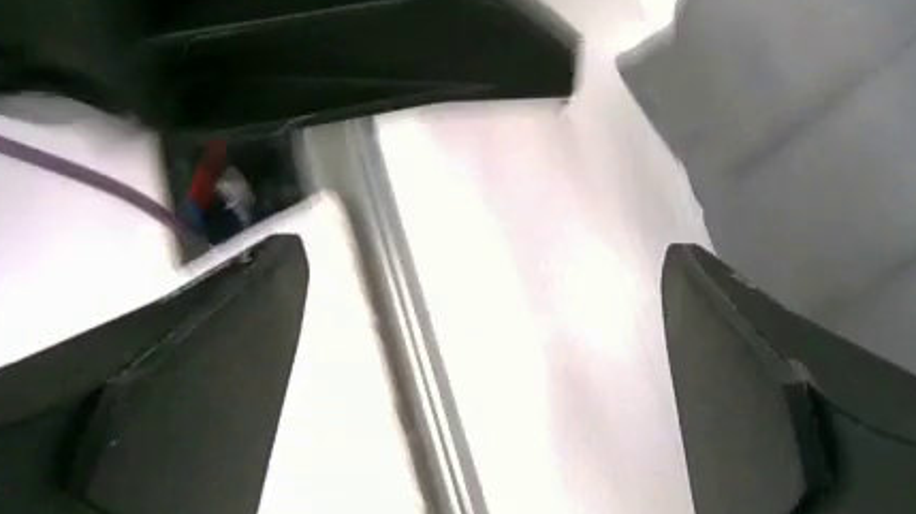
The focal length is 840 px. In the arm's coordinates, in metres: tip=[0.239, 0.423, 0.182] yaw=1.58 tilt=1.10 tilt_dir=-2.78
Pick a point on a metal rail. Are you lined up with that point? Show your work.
Metal rail: at (421, 393)
Going straight down, the gripper lands at: (768, 260)
Gap right in the image ≈ -0.160 m
Gap up in the image ≈ -0.062 m
Image right, in the arm's axes = (cos(yaw), sin(yaw)) = (cos(1.58), sin(1.58)) = (-0.009, 1.000)
Image up, in the arm's axes = (-sin(yaw), cos(yaw)) = (-1.000, -0.009)
Move = gap right · image right + gap up · image up = -0.160 · (-0.009, 1.000) + (-0.062) · (-1.000, -0.009) = (0.063, -0.159) m
Target = tip + move = (0.239, 0.423) + (0.063, -0.159) = (0.302, 0.264) m
Length of the move = √(0.063² + (-0.159)²) = 0.171 m
Lined up (within 0.02 m)? 0.171 ≥ 0.02, so no
